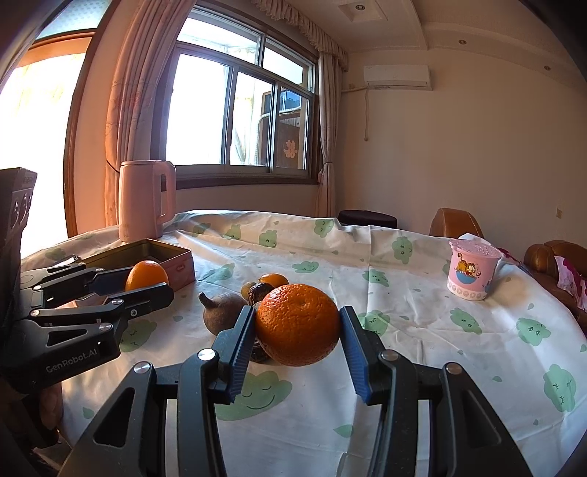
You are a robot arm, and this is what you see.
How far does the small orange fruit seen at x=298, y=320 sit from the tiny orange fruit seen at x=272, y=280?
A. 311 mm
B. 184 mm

B

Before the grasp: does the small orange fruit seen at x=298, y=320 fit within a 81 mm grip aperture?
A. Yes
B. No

A

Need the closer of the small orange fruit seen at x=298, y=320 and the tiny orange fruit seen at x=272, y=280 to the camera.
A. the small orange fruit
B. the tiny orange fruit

A

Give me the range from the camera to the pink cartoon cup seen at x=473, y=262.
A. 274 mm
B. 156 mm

A

